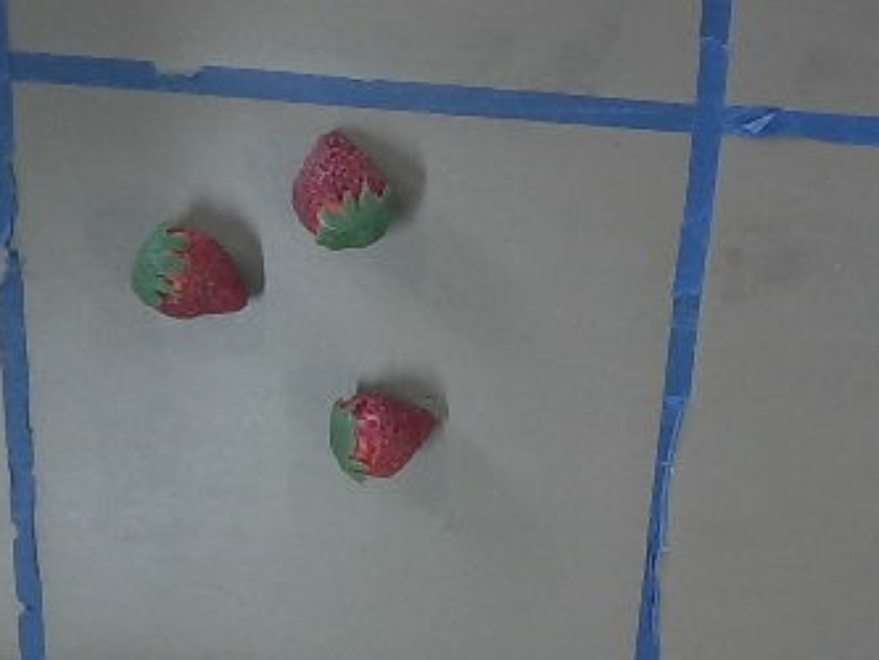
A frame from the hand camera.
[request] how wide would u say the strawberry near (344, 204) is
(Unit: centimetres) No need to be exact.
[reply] Width-wise, the strawberry near (344, 204) comes in at 3 centimetres.
